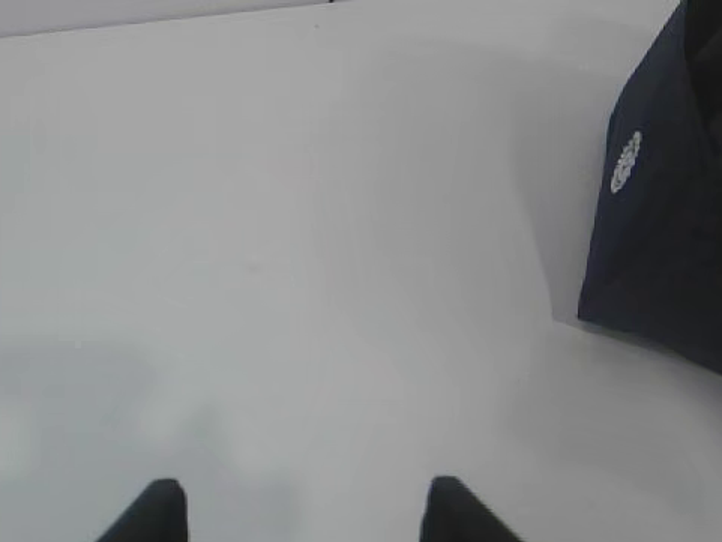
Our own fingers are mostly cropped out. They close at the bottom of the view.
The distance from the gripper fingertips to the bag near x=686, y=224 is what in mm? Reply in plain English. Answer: Distance from the fingertips to the bag near x=686, y=224: 293mm.
